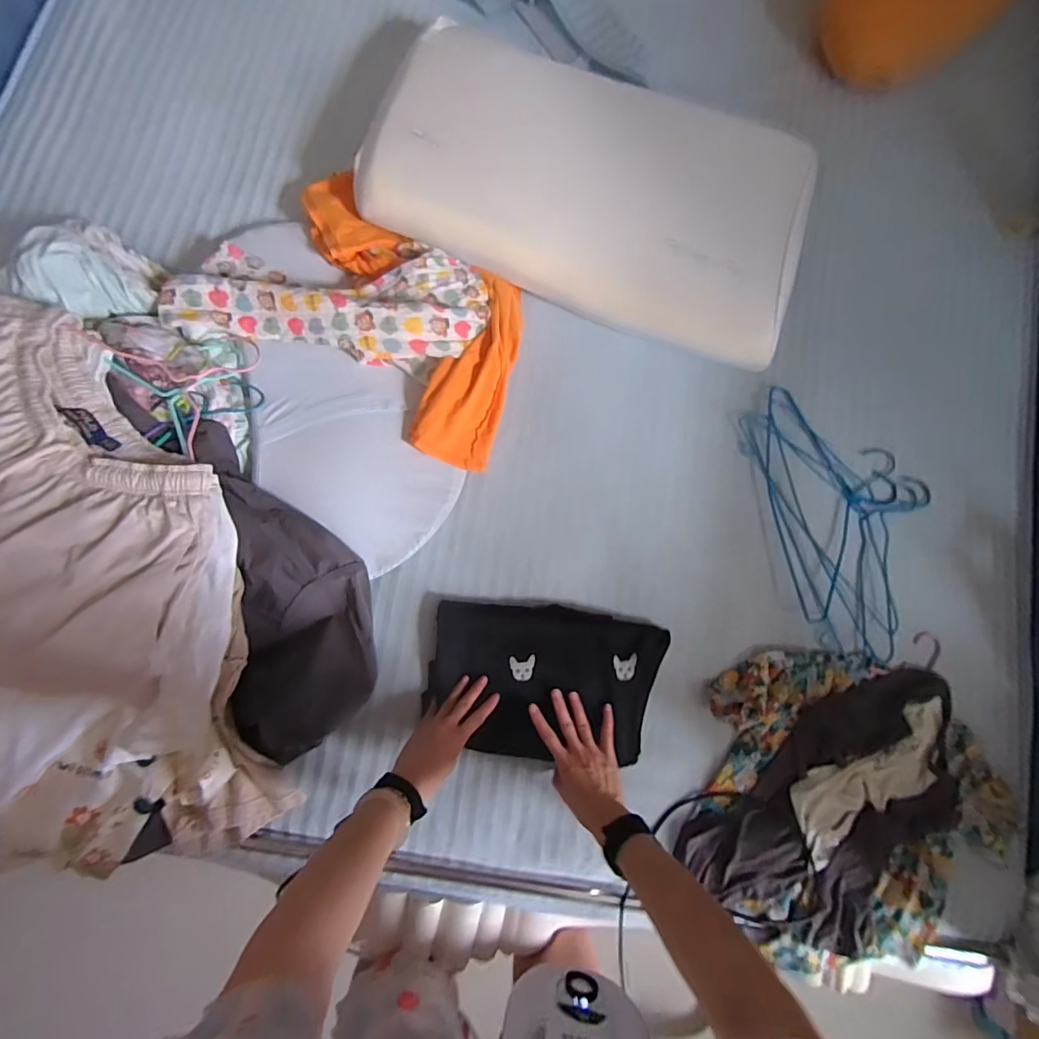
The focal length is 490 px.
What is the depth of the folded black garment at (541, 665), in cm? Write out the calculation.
Endpoints: (426, 678), (656, 678)
True span: about 31.9 cm
Apparent span = 656 - 426 = 230 px
Distance from the camera = focal length * true span / apparent span = 490 * 31.9 / 230 = 68.0 cm
